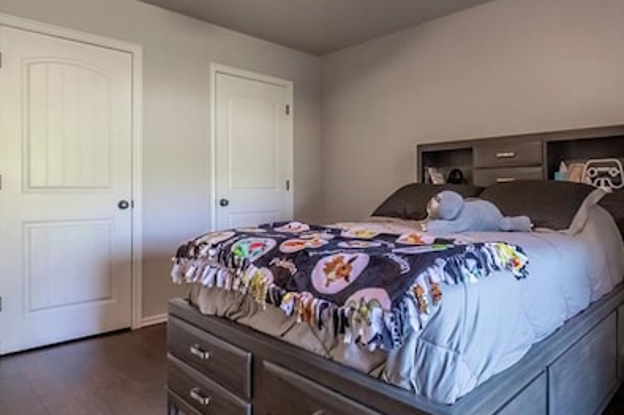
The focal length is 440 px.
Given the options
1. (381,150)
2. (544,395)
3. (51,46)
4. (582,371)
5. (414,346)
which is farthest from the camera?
(381,150)

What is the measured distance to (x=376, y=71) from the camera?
4.02 metres

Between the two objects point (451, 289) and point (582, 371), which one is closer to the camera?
point (451, 289)

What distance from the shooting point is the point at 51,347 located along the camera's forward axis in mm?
3057

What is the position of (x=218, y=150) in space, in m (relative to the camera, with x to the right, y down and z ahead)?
(-0.79, -0.50, 3.84)

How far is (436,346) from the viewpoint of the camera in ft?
3.69

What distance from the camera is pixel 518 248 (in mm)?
1465

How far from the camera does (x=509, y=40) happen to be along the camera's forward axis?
304cm

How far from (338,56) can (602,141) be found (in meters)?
2.61

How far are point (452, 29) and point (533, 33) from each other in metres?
0.67

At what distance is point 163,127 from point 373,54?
1982mm

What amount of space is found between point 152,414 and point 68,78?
2.23 meters

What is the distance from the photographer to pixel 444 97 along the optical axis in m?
3.47

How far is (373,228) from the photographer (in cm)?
209

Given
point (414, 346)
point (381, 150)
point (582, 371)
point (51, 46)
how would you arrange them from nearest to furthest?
point (414, 346)
point (582, 371)
point (51, 46)
point (381, 150)

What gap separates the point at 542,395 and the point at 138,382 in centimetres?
199

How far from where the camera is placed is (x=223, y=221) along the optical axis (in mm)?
3898

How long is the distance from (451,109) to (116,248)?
108 inches

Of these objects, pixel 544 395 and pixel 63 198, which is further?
pixel 63 198

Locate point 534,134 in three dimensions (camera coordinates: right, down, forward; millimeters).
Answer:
(1463, -480, 2772)

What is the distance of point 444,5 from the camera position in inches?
126

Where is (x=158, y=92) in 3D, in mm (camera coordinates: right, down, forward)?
(-1172, -903, 3459)
